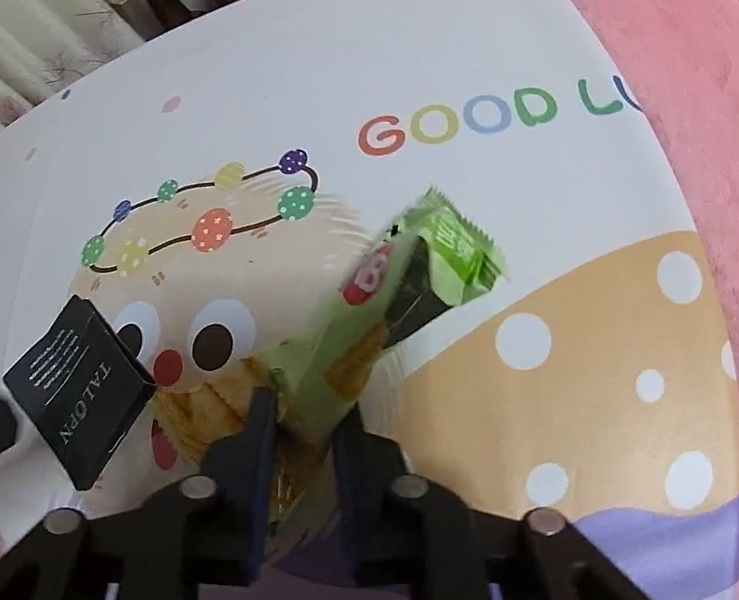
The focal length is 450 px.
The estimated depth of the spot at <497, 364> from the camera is 133 millimeters.
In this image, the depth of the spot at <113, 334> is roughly 165 millimeters.
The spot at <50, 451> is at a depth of 163 millimeters.
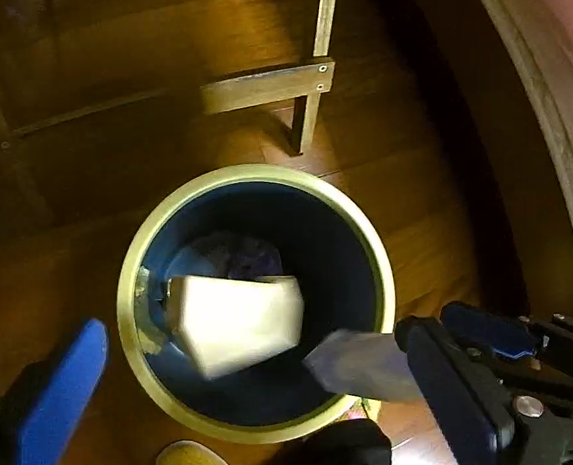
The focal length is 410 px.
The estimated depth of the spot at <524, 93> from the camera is 447 millimeters.
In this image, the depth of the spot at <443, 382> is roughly 90 millimeters.
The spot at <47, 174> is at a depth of 501 millimeters.
